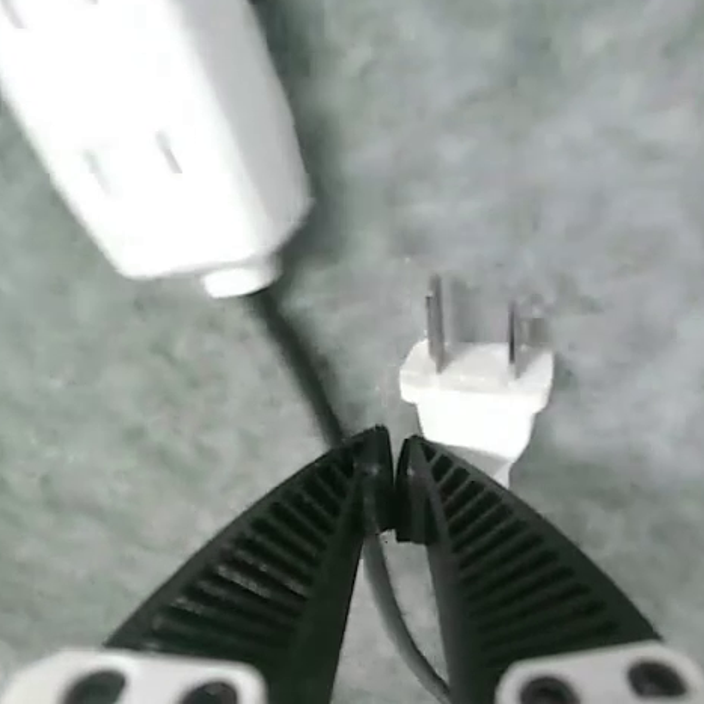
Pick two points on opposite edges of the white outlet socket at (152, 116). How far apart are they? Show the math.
True size ≈ 3.5 cm
Endpoints: (42, 159), (275, 70)
Size in the image = sqrt((275 - 42)^2 + (159 - 70)^2) = 249 px
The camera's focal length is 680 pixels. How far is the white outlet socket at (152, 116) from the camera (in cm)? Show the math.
Distance from the camera = focal length * true size / size in the image = 680 * 3.5 / 249 = 9.6 cm
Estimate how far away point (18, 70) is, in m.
0.09
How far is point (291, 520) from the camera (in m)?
0.10
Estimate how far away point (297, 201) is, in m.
0.11
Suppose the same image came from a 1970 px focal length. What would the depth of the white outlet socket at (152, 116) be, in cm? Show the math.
Distance from the camera = focal length * true size / size in the image = 1970 * 3.5 / 249 = 27.7 cm
